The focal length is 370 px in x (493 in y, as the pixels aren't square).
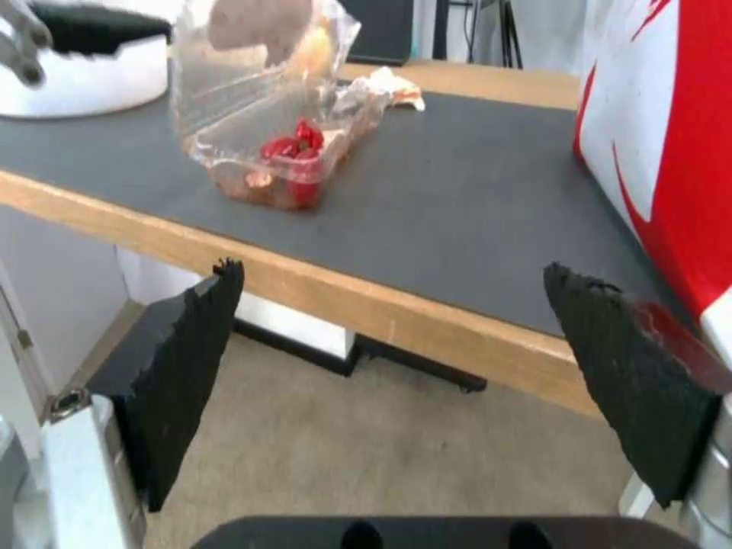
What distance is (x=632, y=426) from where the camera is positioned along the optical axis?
0.09 m

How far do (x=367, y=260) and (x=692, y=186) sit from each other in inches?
6.10

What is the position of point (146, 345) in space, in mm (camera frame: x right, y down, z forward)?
(-55, 13, 90)

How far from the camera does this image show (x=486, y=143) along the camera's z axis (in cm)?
37.7

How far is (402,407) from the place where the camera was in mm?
1152

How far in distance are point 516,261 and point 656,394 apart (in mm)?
147

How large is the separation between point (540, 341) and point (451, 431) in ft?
3.25

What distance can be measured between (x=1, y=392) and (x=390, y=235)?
84.0 cm

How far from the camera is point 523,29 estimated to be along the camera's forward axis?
2592 mm

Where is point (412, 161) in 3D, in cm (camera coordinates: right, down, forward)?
(4.0, -7.6, 33.6)

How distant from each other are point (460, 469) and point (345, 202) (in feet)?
2.96

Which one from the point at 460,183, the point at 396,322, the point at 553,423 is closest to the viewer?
the point at 396,322

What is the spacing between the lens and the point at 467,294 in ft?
0.66

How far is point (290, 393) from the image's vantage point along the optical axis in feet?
3.85

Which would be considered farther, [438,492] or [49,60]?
[438,492]

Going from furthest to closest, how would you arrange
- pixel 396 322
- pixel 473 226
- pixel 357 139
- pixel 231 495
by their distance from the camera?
pixel 231 495
pixel 357 139
pixel 473 226
pixel 396 322

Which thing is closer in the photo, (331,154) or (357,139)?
(331,154)

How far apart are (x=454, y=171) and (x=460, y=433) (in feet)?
2.96

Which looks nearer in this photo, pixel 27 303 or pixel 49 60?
pixel 49 60

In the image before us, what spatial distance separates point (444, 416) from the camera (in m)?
1.13

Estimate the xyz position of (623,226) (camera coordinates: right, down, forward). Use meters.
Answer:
(0.181, -0.025, 0.263)

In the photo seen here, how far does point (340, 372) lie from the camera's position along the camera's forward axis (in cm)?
123.1

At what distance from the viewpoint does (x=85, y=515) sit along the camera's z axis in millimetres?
62
